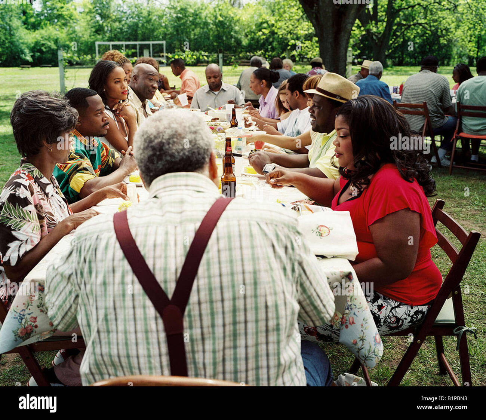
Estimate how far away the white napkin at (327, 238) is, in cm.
192.6
